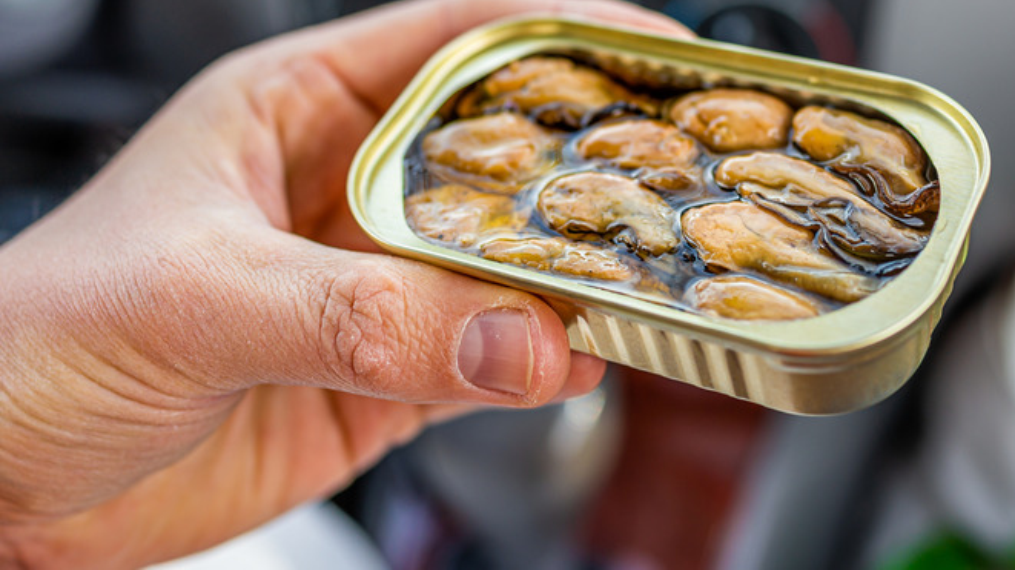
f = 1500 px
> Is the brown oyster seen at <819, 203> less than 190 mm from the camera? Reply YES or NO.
NO
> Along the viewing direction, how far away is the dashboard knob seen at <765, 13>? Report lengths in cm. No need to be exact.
It's about 44 cm away.
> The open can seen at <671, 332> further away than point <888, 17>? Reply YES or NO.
NO
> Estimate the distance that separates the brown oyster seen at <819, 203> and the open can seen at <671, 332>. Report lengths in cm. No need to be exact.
Approximately 4 cm.
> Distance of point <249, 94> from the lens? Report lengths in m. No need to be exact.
The camera is 0.33 m from point <249, 94>.
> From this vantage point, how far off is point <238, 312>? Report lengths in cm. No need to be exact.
Its depth is about 26 cm.
